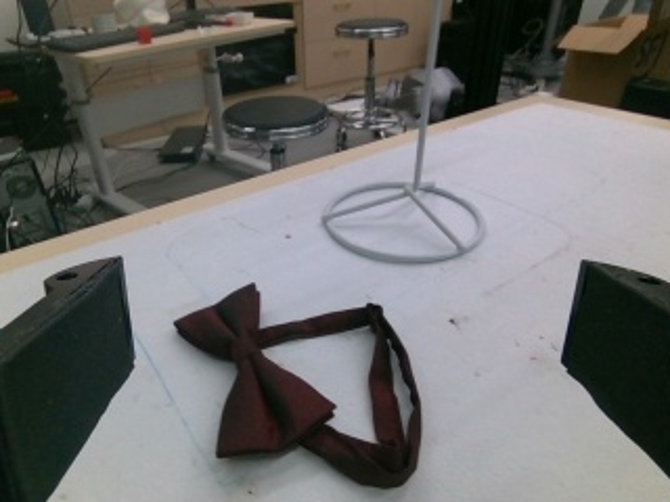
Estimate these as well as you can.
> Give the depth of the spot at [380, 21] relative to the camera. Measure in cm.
The spot at [380, 21] sits about 199.2 centimeters away.
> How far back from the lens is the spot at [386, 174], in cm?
Close to 49.2 centimeters.
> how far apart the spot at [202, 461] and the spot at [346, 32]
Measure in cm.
Just about 203.5 centimeters.
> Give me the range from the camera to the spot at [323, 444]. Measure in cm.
The camera is 21.2 centimeters from the spot at [323, 444].
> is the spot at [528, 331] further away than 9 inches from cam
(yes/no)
yes
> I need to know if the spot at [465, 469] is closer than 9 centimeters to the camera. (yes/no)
no
